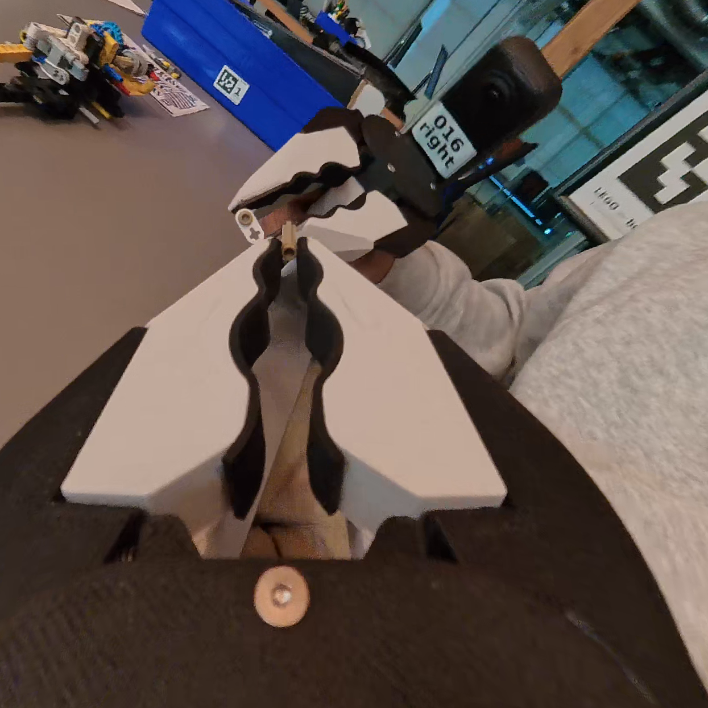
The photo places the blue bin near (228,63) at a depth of 0.510 m.
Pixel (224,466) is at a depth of 0.070 m.
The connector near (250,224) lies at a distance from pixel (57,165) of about 0.167 m.
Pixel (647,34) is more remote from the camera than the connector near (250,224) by 4.347 m.
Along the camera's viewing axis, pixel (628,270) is 0.339 m out.
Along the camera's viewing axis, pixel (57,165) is 0.243 m out.
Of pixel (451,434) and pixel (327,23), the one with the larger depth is pixel (327,23).
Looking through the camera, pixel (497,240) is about 4.656 m away.
